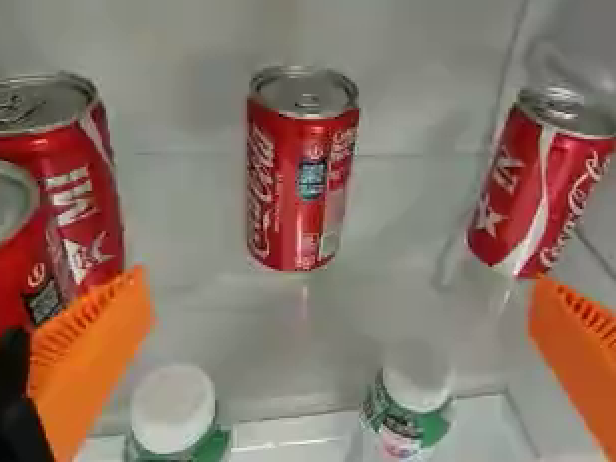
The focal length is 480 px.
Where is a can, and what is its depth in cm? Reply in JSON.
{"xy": [301, 107], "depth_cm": 22.2}
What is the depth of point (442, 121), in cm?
40.1
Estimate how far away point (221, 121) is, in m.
0.367
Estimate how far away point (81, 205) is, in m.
0.208
